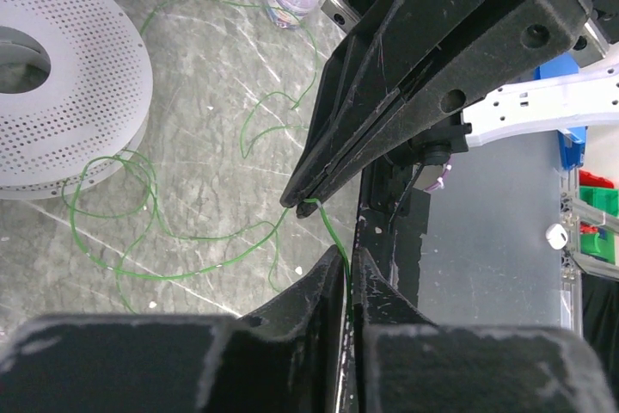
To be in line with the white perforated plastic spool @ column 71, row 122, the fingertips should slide 24 centimetres to the left.
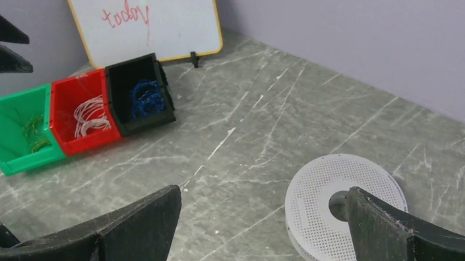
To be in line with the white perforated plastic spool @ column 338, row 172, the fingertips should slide 12 centimetres to the right.
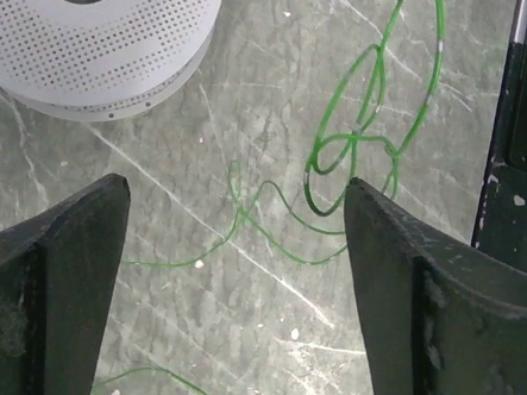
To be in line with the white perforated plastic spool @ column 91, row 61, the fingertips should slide 11 centimetres to the left.
